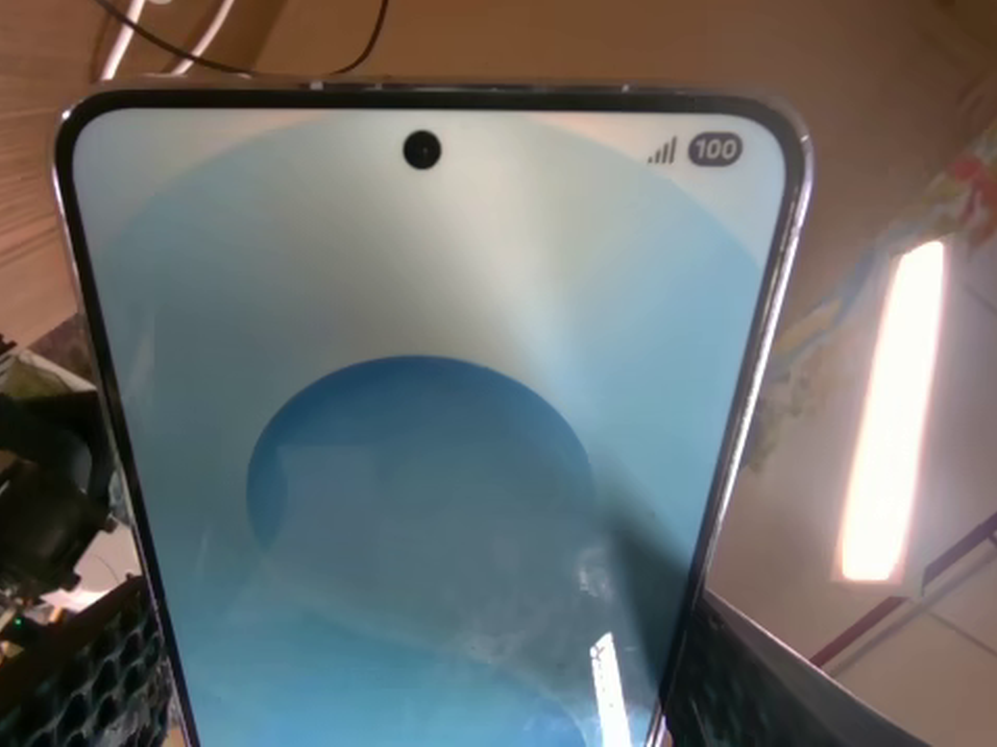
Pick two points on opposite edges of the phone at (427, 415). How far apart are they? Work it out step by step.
True size: about 7.0 cm
Edge pixels: (109, 415), (749, 415)
Apparent size = 749 - 109 = 640 px
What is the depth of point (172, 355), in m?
0.07
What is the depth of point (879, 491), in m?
2.42
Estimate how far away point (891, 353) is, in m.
2.55
